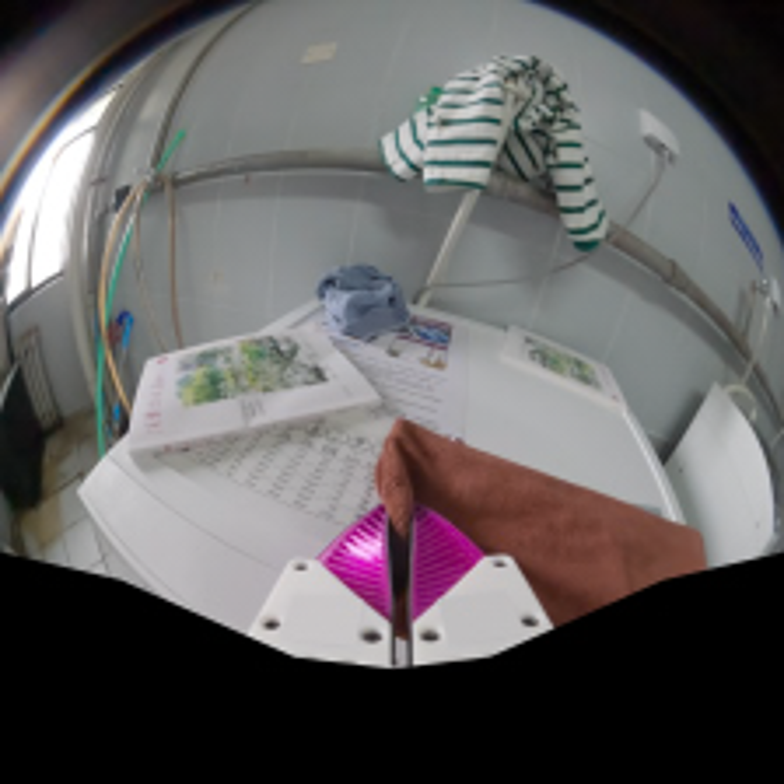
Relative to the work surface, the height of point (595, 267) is 7.6 inches.
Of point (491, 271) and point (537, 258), point (537, 258) is higher.
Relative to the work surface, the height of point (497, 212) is 8.8 inches.
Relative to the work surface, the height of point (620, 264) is 8.9 inches.
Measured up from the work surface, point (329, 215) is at 5.8 inches.
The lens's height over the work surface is 6.9 inches.
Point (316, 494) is 0.0 inches above the work surface.
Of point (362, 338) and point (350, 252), point (362, 338) is lower.
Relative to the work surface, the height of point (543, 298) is 3.5 inches.
